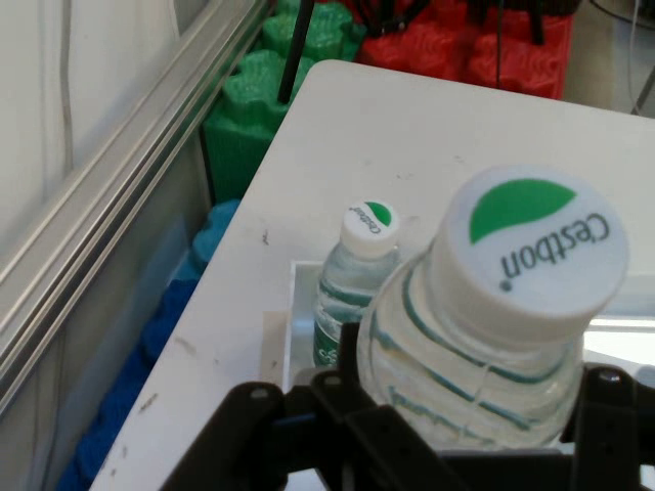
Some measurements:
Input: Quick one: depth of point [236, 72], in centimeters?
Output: 86.5 cm
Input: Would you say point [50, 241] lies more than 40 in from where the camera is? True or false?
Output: false
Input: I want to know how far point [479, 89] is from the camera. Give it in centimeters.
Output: 74.3 cm
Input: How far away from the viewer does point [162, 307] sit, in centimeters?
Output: 78.6 cm
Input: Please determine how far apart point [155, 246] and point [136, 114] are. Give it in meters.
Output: 0.259 m
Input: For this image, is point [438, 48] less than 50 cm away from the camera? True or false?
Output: false
